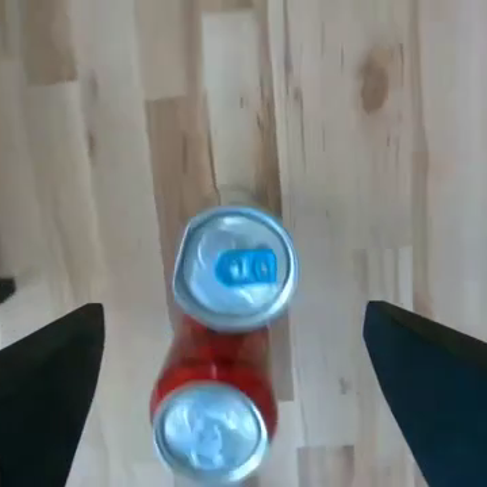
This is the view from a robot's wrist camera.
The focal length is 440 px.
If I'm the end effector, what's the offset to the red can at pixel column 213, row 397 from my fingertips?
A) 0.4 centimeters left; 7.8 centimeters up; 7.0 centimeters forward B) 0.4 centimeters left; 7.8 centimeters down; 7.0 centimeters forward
B

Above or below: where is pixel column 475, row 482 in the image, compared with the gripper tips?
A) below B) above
A

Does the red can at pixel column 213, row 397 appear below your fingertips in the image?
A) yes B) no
A

